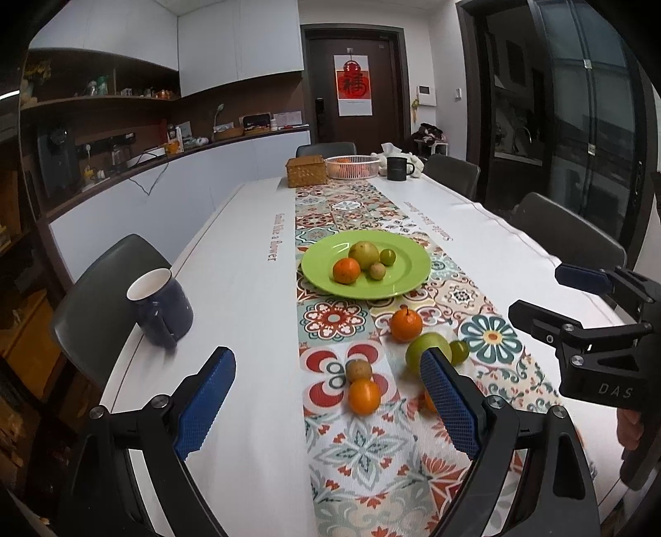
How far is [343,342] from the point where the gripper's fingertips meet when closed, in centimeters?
18.1

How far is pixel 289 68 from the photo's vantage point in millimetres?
1414

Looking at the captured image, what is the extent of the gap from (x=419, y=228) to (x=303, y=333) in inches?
15.48

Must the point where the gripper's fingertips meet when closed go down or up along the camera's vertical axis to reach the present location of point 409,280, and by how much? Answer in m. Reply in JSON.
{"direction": "up", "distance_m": 0.035}

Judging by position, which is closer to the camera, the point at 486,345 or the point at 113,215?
the point at 486,345

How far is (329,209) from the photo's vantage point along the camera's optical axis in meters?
0.710

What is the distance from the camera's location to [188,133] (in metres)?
1.796

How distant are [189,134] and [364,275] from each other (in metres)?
2.357

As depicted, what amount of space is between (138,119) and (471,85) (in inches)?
101.52

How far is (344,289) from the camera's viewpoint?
367 mm

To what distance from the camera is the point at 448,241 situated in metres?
0.503

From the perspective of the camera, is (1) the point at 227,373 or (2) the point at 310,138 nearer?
(1) the point at 227,373

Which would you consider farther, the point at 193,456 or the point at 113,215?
the point at 113,215

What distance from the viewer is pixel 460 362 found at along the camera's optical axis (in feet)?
0.810

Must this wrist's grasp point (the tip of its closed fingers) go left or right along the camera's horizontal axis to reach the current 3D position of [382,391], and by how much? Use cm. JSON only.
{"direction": "right", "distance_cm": 5.7}

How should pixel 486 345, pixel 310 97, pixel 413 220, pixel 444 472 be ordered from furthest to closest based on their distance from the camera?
pixel 310 97
pixel 413 220
pixel 486 345
pixel 444 472

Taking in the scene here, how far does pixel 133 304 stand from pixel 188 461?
0.212 meters

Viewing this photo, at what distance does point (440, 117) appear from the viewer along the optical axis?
187.0 centimetres

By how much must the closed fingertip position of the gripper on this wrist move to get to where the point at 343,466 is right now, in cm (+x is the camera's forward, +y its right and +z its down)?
(5.0, 1.4, 12.8)

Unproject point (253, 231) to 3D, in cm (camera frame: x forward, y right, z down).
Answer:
(62.0, -18.9, -12.6)

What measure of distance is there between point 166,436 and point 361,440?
0.638 ft

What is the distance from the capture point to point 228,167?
5.947ft

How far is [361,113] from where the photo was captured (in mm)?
2075

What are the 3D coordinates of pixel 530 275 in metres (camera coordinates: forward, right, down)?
(0.380, 0.395, -0.011)

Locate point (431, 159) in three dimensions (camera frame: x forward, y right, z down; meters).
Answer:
(1.011, 0.482, -0.563)

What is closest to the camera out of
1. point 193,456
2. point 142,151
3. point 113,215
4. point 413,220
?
point 193,456

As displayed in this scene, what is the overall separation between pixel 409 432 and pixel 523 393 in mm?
145
